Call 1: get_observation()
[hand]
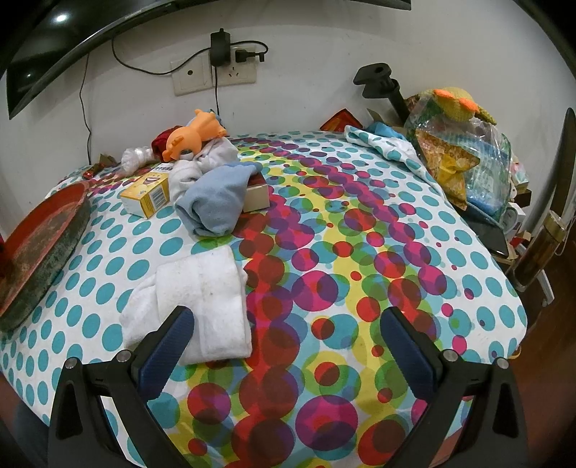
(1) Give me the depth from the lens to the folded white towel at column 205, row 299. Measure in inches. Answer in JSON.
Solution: {"value_in": 4.4}
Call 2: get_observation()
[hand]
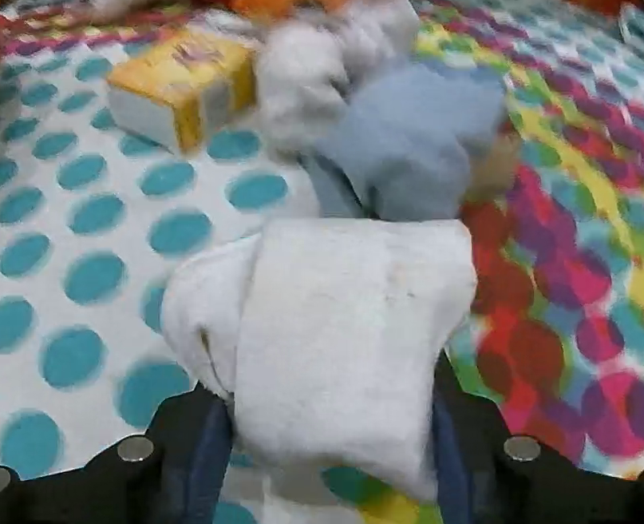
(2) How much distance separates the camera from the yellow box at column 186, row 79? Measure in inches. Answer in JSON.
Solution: {"value_in": 8.1}
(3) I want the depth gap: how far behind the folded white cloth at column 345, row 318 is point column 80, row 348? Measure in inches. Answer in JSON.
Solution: {"value_in": 2.0}
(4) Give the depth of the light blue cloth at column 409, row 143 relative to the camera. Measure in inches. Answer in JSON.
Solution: {"value_in": 6.0}
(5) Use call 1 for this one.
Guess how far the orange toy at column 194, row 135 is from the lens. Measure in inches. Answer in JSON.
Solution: {"value_in": 8.9}
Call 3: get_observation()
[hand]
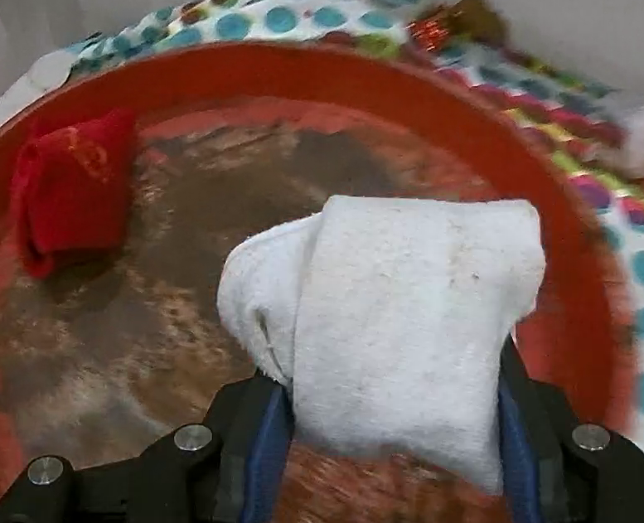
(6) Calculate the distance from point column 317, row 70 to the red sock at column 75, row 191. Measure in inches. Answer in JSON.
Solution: {"value_in": 6.5}
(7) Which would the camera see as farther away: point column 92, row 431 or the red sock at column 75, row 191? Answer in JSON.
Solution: {"value": "red sock at column 75, row 191"}
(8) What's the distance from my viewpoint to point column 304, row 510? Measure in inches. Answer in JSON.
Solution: {"value_in": 6.7}
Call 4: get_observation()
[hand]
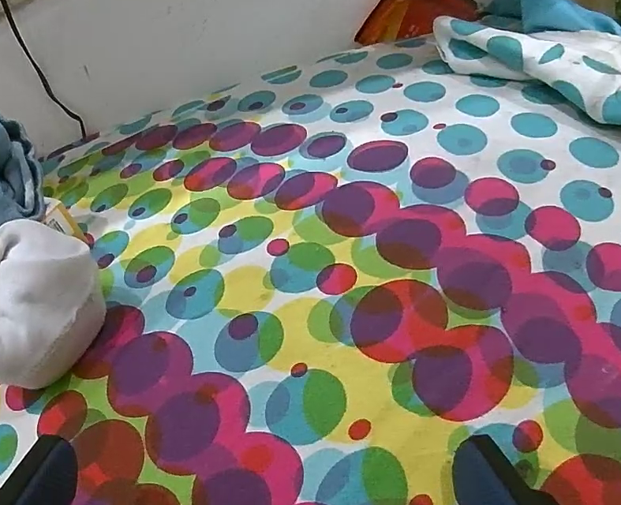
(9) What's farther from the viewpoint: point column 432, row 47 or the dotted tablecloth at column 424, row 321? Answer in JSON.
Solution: {"value": "point column 432, row 47"}
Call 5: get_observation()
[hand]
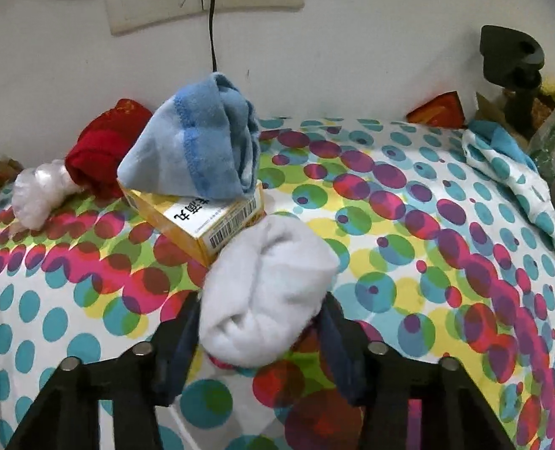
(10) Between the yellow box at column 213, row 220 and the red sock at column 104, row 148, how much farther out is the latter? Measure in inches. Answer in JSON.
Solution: {"value_in": 1.0}
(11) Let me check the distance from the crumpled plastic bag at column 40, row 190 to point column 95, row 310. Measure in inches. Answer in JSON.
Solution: {"value_in": 4.7}
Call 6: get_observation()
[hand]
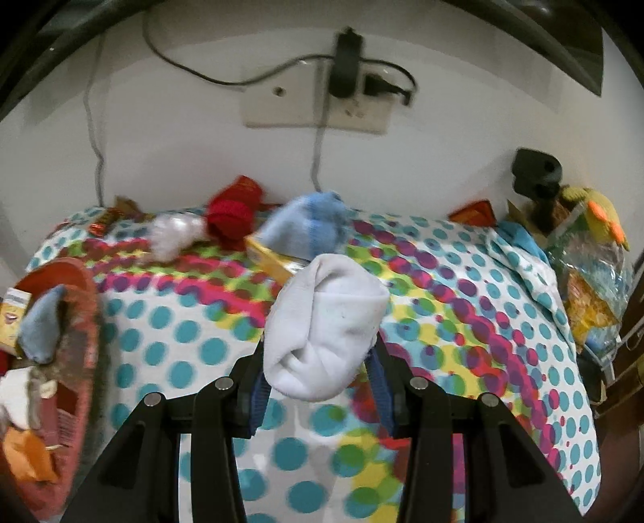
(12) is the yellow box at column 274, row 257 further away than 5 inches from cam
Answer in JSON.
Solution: {"value": true}
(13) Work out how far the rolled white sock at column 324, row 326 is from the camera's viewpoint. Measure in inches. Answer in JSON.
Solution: {"value_in": 3.4}
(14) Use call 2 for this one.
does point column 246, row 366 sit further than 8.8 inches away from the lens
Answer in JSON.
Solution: {"value": false}
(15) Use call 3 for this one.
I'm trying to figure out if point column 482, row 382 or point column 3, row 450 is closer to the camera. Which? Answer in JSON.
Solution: {"value": "point column 482, row 382"}
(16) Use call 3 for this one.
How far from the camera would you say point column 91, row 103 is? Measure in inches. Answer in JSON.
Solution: {"value_in": 10.7}
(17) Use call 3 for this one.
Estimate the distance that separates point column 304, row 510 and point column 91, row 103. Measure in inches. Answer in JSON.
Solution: {"value_in": 9.6}
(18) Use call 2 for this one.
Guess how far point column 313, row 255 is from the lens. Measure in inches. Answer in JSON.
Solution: {"value_in": 4.2}
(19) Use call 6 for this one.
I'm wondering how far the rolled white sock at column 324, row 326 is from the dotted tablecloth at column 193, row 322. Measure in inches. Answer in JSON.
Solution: {"value_in": 6.4}
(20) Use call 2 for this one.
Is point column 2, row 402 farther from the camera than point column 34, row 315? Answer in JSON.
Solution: {"value": false}
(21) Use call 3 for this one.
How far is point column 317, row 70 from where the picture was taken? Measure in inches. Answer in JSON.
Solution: {"value_in": 11.9}
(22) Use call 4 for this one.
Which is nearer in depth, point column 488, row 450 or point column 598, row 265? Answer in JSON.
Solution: {"value": "point column 488, row 450"}
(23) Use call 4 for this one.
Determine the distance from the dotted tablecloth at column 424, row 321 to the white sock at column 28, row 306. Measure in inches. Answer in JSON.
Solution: {"value_in": 5.3}
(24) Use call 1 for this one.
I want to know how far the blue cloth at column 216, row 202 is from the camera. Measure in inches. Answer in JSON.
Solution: {"value_in": 6.8}
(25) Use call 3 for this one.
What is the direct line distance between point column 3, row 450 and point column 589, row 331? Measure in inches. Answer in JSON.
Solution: {"value_in": 9.9}
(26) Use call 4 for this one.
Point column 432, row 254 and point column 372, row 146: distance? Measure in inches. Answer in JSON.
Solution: {"value_in": 3.1}
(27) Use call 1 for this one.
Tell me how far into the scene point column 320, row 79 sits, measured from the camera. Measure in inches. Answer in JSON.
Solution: {"value_in": 14.0}
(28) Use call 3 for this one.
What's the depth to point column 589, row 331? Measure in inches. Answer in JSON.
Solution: {"value_in": 7.5}
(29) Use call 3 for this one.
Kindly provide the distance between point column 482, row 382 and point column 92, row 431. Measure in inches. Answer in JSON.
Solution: {"value_in": 6.3}
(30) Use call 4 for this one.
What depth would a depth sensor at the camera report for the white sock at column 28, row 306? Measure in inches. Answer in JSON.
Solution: {"value_in": 5.9}
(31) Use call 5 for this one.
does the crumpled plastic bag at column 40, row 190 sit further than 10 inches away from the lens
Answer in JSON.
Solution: {"value": false}
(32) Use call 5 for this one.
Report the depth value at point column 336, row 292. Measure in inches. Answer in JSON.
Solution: {"value_in": 5.2}
